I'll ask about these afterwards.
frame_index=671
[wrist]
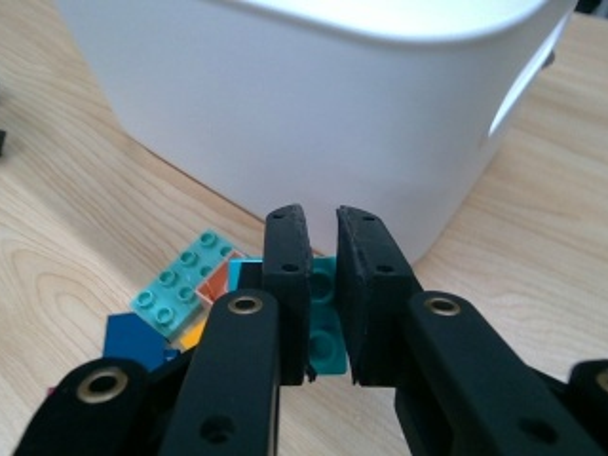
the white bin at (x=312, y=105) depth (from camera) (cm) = 14.6
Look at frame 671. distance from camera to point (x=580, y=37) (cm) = 36.4
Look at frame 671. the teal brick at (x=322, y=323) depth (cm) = 9.7
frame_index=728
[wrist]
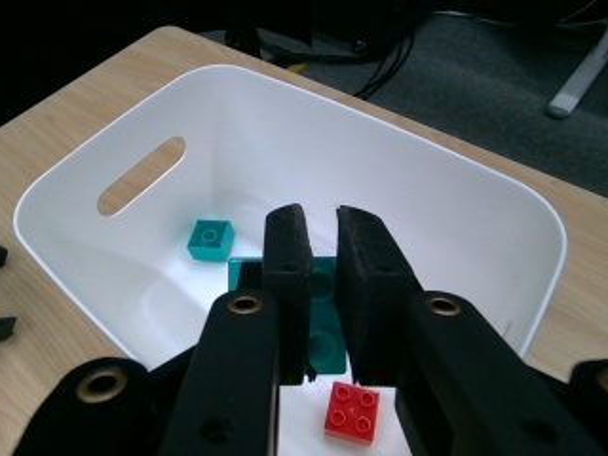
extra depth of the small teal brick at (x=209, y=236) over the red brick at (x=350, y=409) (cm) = 8.6
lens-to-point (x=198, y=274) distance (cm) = 35.6
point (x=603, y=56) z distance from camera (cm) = 148.7
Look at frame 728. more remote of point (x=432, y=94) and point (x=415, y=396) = point (x=432, y=94)
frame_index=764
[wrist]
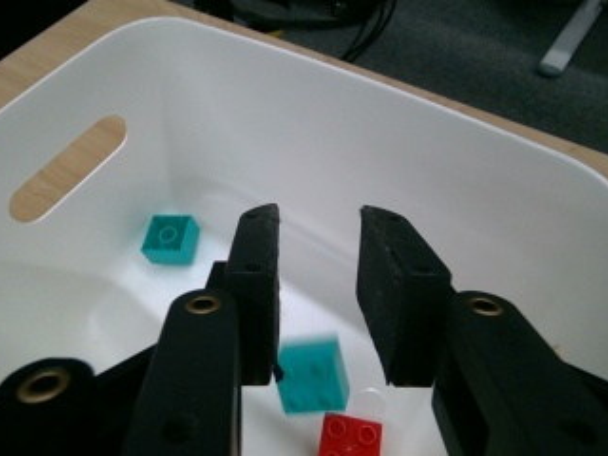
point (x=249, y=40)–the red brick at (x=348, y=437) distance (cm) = 21.1
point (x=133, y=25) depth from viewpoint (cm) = 21.7
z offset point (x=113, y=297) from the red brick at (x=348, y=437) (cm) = 6.6
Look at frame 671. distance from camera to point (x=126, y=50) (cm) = 19.9
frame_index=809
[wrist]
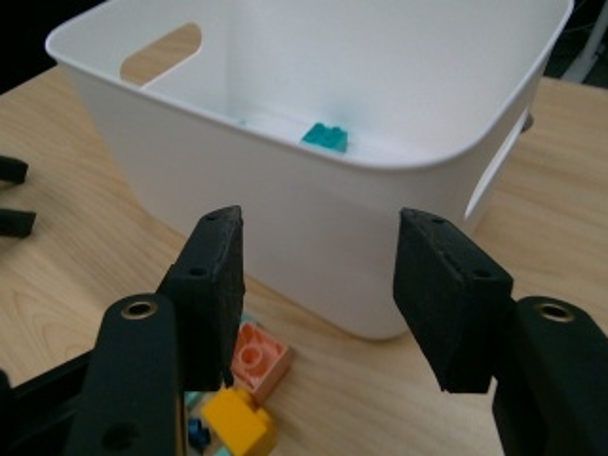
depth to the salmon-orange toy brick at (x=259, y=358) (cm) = 23.0
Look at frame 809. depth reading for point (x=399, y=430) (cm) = 22.1
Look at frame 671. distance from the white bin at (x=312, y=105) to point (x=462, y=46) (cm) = 5.3
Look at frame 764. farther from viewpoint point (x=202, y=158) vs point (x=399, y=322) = point (x=202, y=158)
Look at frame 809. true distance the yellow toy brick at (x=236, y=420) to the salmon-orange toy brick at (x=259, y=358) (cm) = 3.8
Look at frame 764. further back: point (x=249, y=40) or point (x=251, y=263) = point (x=249, y=40)
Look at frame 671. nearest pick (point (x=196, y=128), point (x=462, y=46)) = point (x=462, y=46)
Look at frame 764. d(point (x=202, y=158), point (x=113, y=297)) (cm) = 11.8
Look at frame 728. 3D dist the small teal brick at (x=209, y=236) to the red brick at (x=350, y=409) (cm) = 18.0
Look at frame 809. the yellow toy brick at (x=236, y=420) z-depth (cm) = 19.9
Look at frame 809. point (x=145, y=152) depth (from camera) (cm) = 23.8
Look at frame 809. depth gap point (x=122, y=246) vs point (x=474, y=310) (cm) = 25.0
